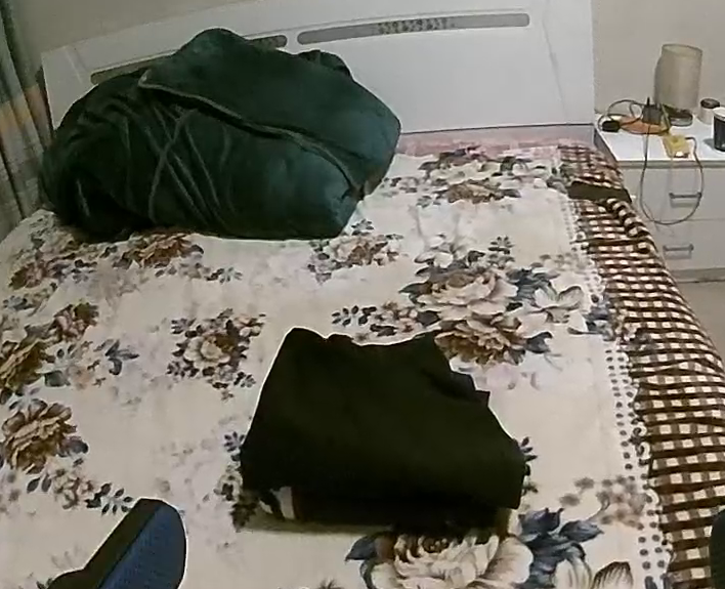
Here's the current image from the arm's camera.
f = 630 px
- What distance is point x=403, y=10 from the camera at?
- I'd say 5.6 ft.
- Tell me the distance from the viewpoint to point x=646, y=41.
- Somewhere near 5.6 ft.
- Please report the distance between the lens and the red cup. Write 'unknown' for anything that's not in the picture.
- unknown
